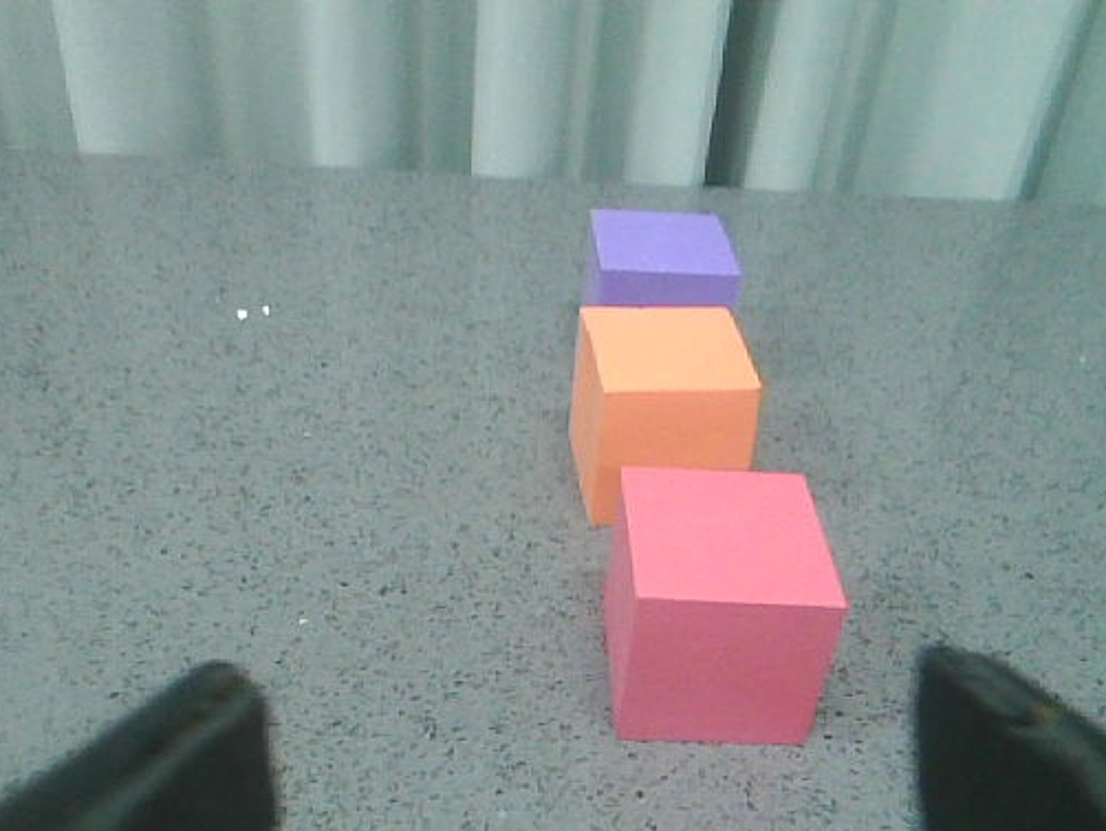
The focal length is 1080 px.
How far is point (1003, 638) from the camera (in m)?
0.384
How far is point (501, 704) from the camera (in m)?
0.340
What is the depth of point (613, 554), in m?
0.349
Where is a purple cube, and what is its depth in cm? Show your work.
Position in the image: (653, 258)
Endpoints: (592, 257), (735, 260)
Size in pixels = √((735 - 592)² + (260 - 257)²) = 143 px
True size ≈ 6.3 cm
Depth = focal length × true size / size in pixels = 1080 × 6.3 / 143 = 47.6 cm
